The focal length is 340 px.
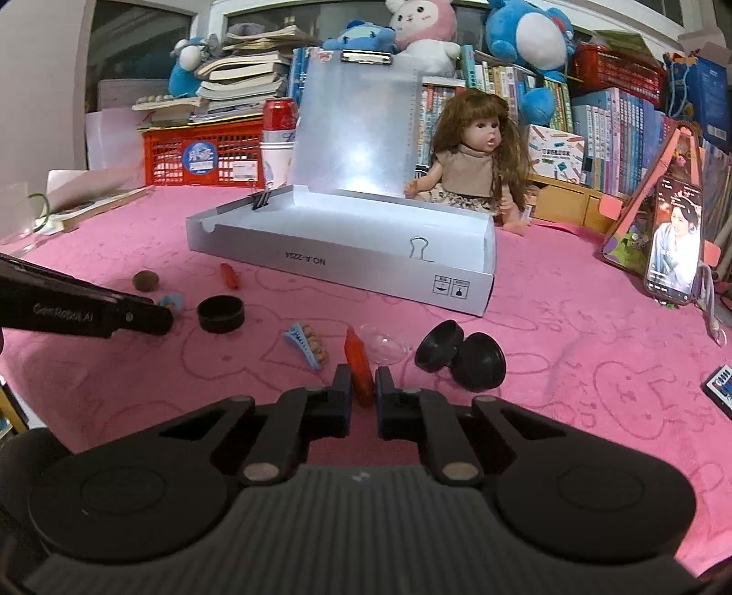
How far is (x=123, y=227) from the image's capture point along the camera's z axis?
15.97 inches

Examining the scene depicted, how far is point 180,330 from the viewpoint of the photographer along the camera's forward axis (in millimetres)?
209

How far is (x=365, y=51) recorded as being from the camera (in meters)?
0.54

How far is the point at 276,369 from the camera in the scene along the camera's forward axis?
0.19 meters

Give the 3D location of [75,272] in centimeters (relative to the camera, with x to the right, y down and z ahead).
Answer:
(-30.8, -2.0, 27.1)

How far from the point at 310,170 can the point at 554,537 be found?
2.017ft

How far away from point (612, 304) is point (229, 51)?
903 millimetres

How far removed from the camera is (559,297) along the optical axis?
303 millimetres

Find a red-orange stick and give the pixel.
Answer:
(358, 369)

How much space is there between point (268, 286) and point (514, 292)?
0.732 feet

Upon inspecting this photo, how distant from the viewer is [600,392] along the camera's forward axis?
17.8 cm

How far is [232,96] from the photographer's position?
583 millimetres

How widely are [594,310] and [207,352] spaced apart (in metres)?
0.34

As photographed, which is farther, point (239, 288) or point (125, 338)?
point (239, 288)

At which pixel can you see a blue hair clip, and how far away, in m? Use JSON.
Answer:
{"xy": [304, 343], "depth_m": 0.189}

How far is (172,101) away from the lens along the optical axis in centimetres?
57.8

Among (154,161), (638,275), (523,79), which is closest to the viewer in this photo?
(638,275)

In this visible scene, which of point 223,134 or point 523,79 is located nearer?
point 523,79

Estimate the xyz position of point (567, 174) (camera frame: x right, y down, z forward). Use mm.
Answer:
(397, -224, 543)
